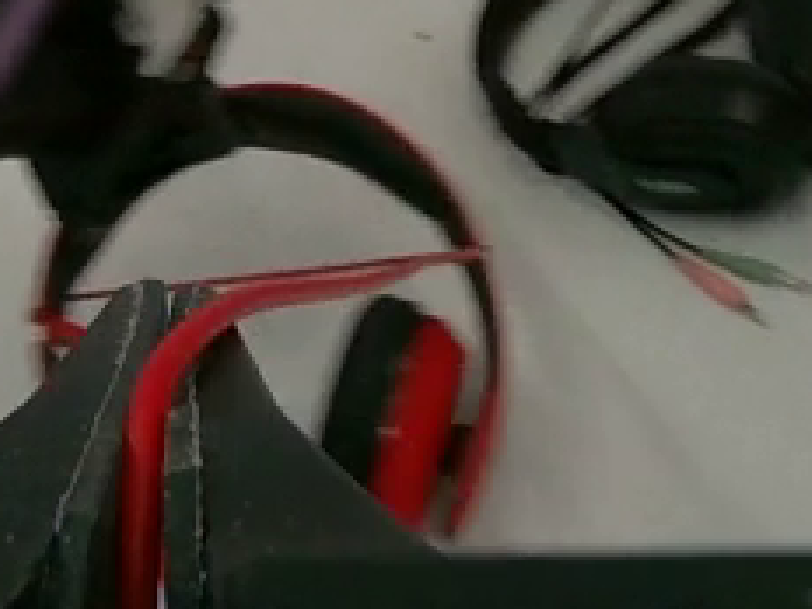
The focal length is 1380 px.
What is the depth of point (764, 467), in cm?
53.8
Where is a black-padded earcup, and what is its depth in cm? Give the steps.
Pixel: (698, 131)
Endpoints: (582, 127), (799, 139)
Size in the image = sqrt((799 - 582)^2 + (139 - 127)^2) = 217 px
Real size ≈ 9.5 cm
Distance from the camera = focal length * real size / size in the image = 1380 * 9.5 / 217 = 60.4 cm
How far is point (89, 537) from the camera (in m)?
0.080
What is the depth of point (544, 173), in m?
0.655
